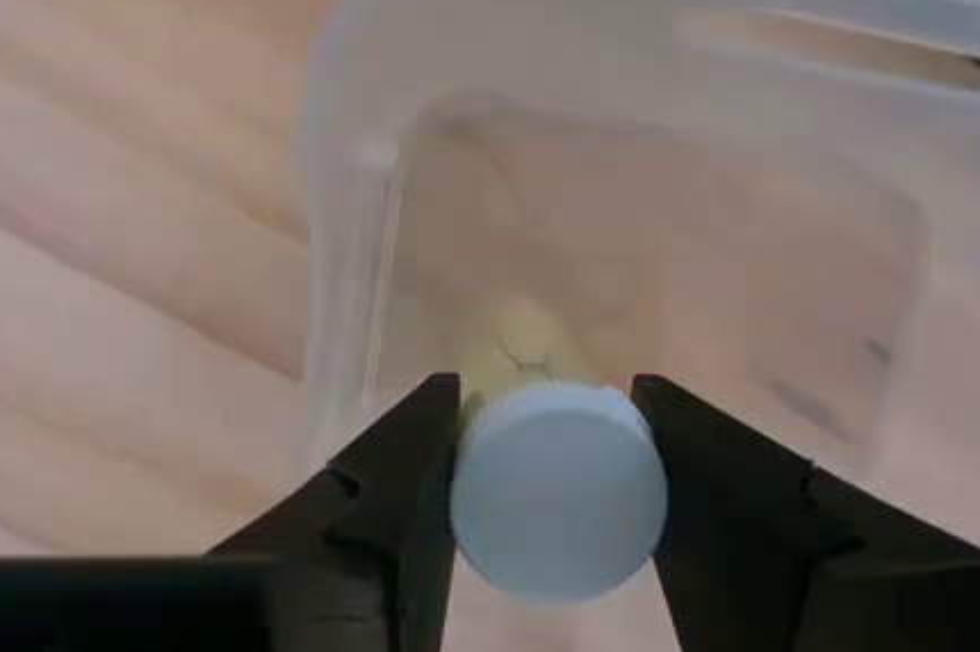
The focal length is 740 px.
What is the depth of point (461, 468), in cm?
8.7
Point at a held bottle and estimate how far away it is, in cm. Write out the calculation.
Pixel: (554, 489)
Edge pixels: (459, 449), (655, 449)
Size in the image = 655 - 459 = 196 px
Actual size ~ 2.4 cm
Distance = focal length * actual size / size in the image = 740 * 2.4 / 196 = 9.1 cm
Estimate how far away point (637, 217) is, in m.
0.16
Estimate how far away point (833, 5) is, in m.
0.15
